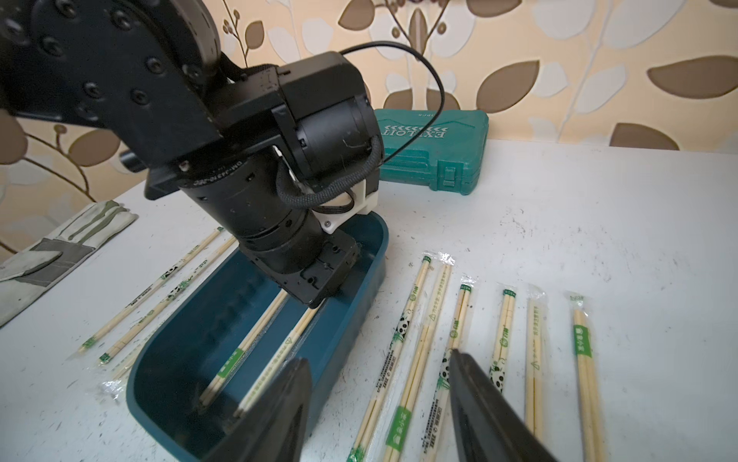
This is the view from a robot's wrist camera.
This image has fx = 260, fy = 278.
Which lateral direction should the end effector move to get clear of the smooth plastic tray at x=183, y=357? right
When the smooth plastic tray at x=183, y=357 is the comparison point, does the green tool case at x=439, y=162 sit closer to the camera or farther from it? farther
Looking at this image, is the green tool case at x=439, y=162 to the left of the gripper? No.
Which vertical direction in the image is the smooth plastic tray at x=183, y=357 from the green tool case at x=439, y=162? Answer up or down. down
